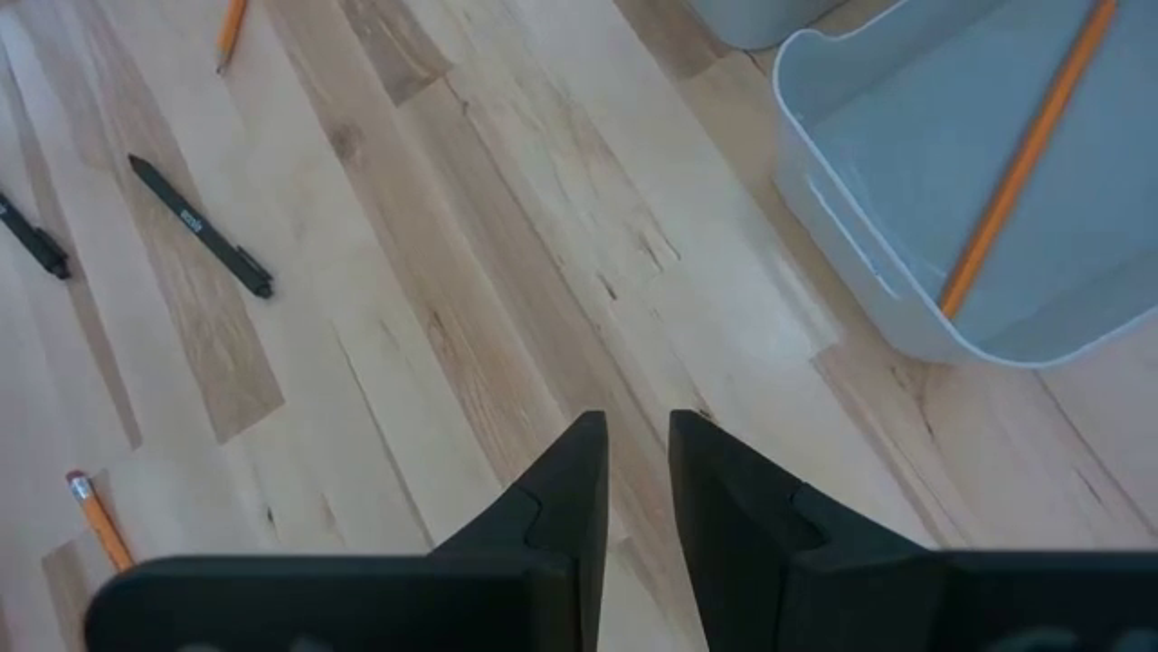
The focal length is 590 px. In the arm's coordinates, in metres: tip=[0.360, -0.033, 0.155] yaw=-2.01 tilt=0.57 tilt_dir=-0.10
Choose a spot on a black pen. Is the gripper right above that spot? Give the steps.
Black pen: pixel (230, 254)
Where the gripper would land: (680, 431)
Gap right in the picture ≈ -0.250 m
Gap up in the picture ≈ 0.100 m
Picture right, in the arm's axes = (cos(yaw), sin(yaw)) = (cos(-2.01), sin(-2.01)) = (-0.425, -0.905)
Picture up, in the arm's axes = (-sin(yaw), cos(yaw)) = (0.905, -0.425)
Move = gap right × picture right + gap up × picture up = -0.250 × (-0.425, -0.905) + 0.100 × (0.905, -0.425) = (0.197, 0.184) m
New position = tip + move = (0.360, -0.033) + (0.197, 0.184) = (0.557, 0.151) m
Distance to move = √(0.197² + 0.184²) = 0.270 m
Lined up (within 0.02 m)? 0.270 ≥ 0.02, so no
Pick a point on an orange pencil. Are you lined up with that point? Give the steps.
Orange pencil: pixel (102, 526)
Where the gripper would land: (680, 431)
Gap right in the picture ≈ -0.323 m
Gap up in the picture ≈ -0.052 m
Picture right, in the arm's axes = (cos(yaw), sin(yaw)) = (cos(-2.01), sin(-2.01)) = (-0.425, -0.905)
Picture up, in the arm's axes = (-sin(yaw), cos(yaw)) = (0.905, -0.425)
Move = gap right × picture right + gap up × picture up = -0.323 × (-0.425, -0.905) + (-0.052) × (0.905, -0.425) = (0.090, 0.314) m
New position = tip + move = (0.360, -0.033) + (0.090, 0.314) = (0.450, 0.281) m
Distance to move = √(0.090² + 0.314²) = 0.327 m
Lined up (within 0.02 m)? 0.327 ≥ 0.02, so no
